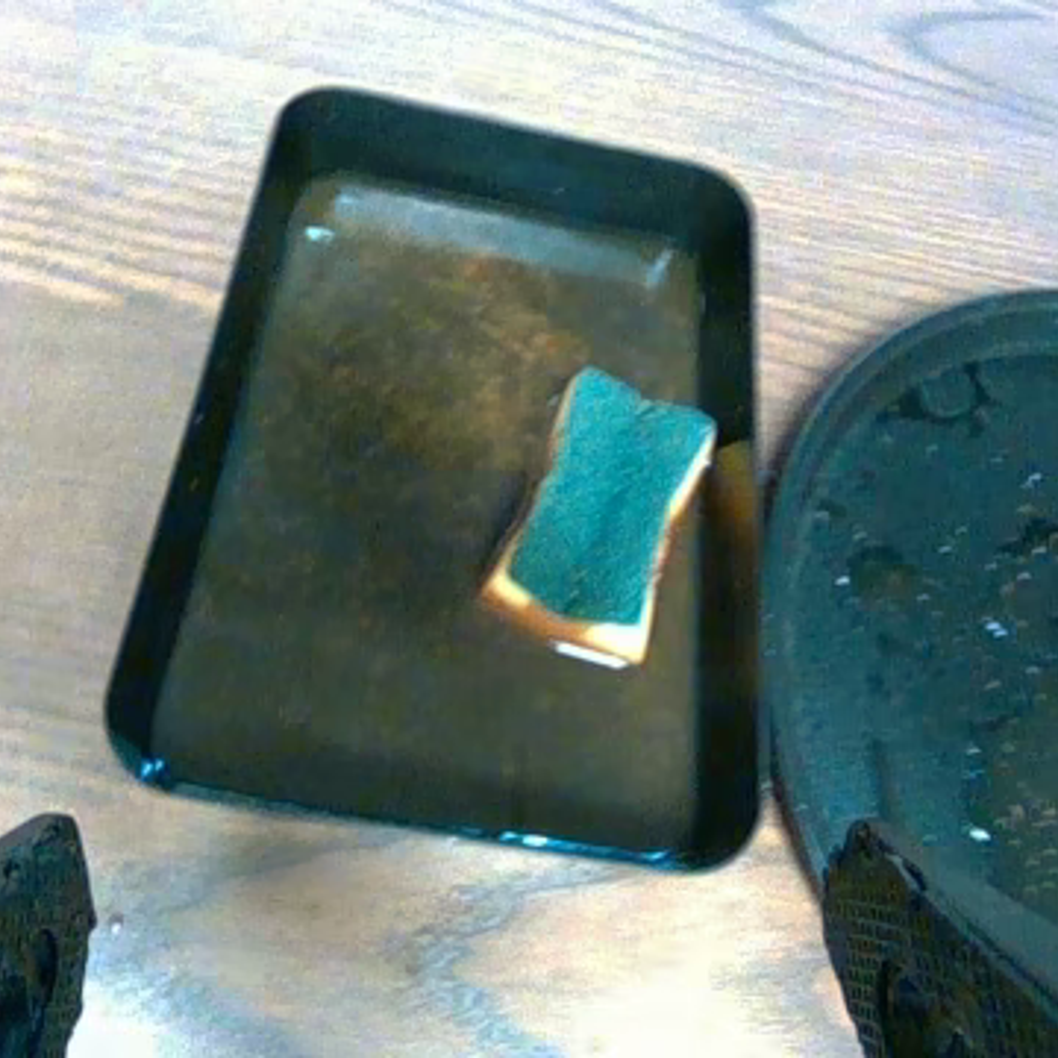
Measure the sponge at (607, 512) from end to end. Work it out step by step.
Physical size ≈ 9.0 cm
Edge pixels: (555, 641), (651, 404)
Apparent size = √((651 − 555)² + (641 − 404)²) = 256 px
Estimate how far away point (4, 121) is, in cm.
38.1
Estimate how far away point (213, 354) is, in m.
0.315
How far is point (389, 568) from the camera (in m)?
0.323
